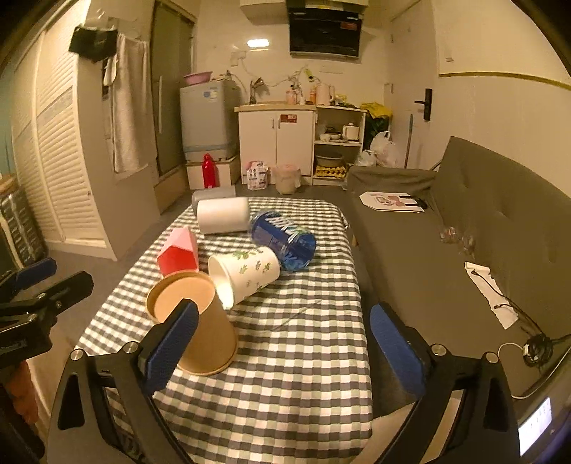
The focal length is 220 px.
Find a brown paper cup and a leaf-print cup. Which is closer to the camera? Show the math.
Brown paper cup: at (211, 350), depth ~ 18.3 cm
Leaf-print cup: at (238, 274), depth ~ 25.5 cm
Depths: 18.3 < 25.5
Answer: brown paper cup
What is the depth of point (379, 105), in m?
1.746
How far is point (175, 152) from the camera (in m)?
1.776
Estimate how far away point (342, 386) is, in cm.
18.3
